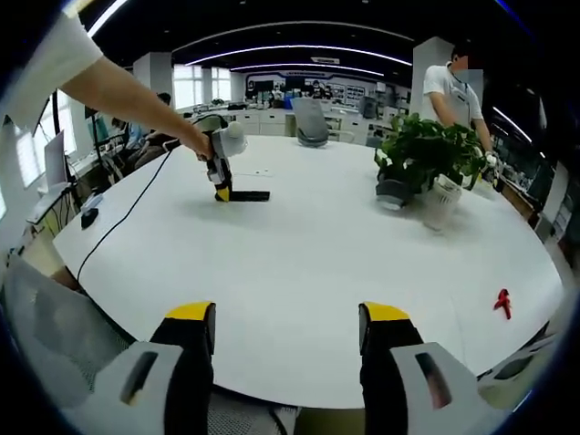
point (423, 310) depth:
23.4 cm.
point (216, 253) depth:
33.7 cm.
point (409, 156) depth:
46.0 cm.
